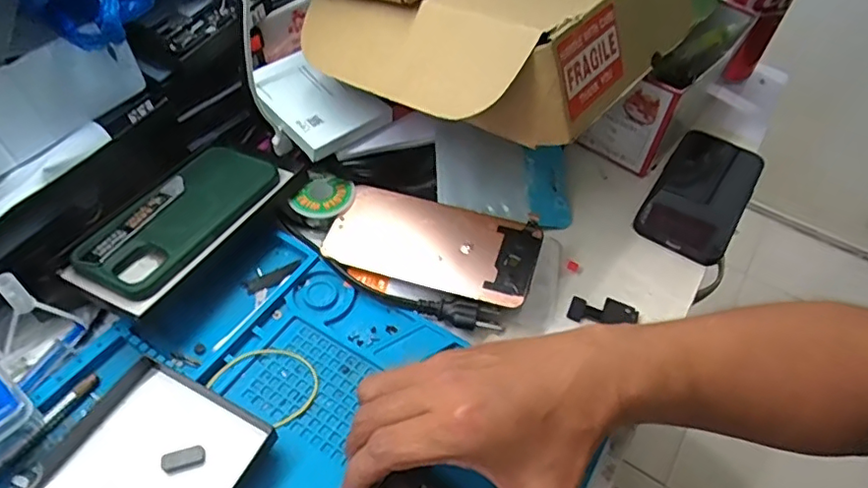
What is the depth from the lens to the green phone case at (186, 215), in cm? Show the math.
Opposite edges: (101, 285), (264, 159)
Actual span parallel to the image plane ≈ 15.3 cm
Span in pixels = √((264 - 101)² + (285 - 159)²) = 206 px
Focal length ≈ 580 px
Distance = focal length × actual span / span in pixels = 580 × 15.3 / 206 = 43.1 cm
